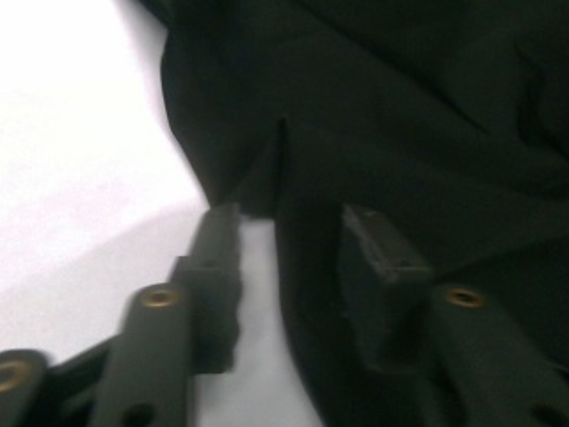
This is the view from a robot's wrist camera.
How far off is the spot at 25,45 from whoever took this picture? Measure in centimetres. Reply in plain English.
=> From the lens, the spot at 25,45 is about 11.9 centimetres away.
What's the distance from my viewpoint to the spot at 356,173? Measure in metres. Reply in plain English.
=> The z-distance from the camera to the spot at 356,173 is 0.115 metres.
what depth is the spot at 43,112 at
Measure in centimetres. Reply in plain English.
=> The spot at 43,112 appears at a camera distance of 11.2 centimetres.
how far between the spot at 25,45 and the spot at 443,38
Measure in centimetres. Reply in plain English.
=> Measured in 3D, the distance from the spot at 25,45 to the spot at 443,38 is 16.0 centimetres.
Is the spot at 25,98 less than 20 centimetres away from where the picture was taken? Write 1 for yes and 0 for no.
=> 1
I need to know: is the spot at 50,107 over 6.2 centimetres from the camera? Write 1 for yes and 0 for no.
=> 1
